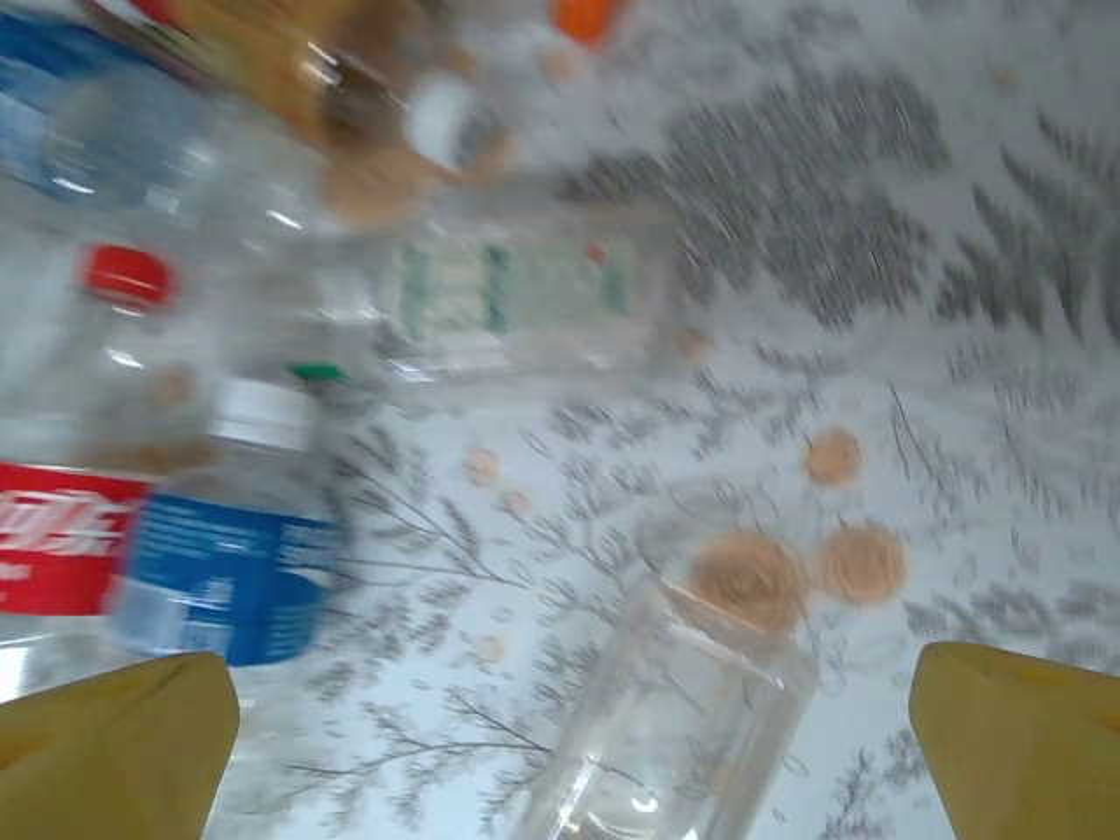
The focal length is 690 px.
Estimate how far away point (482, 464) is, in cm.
26.1
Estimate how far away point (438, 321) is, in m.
0.21
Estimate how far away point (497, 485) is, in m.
0.26
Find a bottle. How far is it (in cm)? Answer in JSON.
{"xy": [228, 567], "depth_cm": 20.3}
